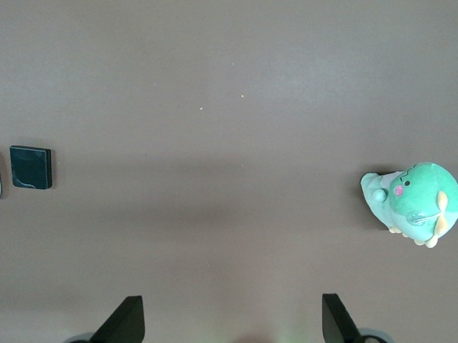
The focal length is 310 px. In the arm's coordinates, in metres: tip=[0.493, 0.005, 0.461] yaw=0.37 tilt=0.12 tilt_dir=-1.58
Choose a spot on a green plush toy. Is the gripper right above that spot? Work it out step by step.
Green plush toy: pixel (416, 200)
Going straight down, the gripper lands at: (255, 167)
Offset right in the image ≈ 0.245 m
Offset up in the image ≈ -0.027 m
Image right, in the arm's axes = (cos(yaw), sin(yaw)) = (cos(0.37), sin(0.37)) = (0.932, 0.362)
Image up, in the arm's axes = (-sin(yaw), cos(yaw)) = (-0.362, 0.932)
Move = offset right × image right + offset up × image up = 0.245 × (0.932, 0.362) + (-0.027) × (-0.362, 0.932) = (0.238, 0.064) m
New position = tip + move = (0.493, 0.005) + (0.238, 0.064) = (0.731, 0.069) m
Distance to move = √(0.238² + 0.064²) = 0.246 m
Lined up (within 0.02 m)? 0.246 ≥ 0.02, so no
